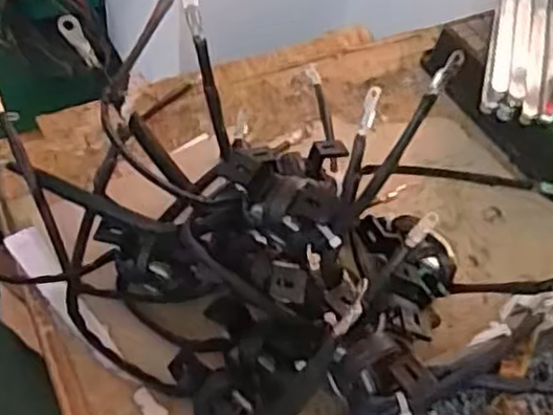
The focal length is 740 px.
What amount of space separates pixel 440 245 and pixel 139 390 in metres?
0.314

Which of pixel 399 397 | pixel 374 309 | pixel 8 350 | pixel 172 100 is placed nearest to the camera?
pixel 399 397

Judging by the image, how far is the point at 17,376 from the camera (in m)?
1.463

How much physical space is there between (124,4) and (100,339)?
4.379 feet

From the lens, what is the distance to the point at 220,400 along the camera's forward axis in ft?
1.779

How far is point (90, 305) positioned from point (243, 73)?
38.2 cm

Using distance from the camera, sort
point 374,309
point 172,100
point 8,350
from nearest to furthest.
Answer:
point 374,309
point 172,100
point 8,350

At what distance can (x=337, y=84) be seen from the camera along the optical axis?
3.106 feet

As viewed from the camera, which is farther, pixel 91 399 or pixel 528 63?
pixel 528 63

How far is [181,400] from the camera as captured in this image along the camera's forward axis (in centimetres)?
64.8

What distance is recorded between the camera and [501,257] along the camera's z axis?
769mm

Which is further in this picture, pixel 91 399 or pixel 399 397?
pixel 91 399

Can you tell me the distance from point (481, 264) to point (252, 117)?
32.1 cm

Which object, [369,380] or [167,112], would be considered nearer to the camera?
[369,380]

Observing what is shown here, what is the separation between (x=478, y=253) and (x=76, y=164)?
44.9 cm

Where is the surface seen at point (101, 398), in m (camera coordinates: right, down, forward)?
(-0.156, 0.170, 0.654)

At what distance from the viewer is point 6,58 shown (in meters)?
2.078

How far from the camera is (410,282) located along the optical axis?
666 mm

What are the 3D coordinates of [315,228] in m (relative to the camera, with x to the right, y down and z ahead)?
(0.030, 0.017, 0.587)

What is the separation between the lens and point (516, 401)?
60.0 centimetres

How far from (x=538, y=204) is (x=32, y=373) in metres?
1.057

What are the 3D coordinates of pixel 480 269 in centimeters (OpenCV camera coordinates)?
(20.5, 6.3, 76.3)

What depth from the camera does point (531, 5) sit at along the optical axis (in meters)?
0.977
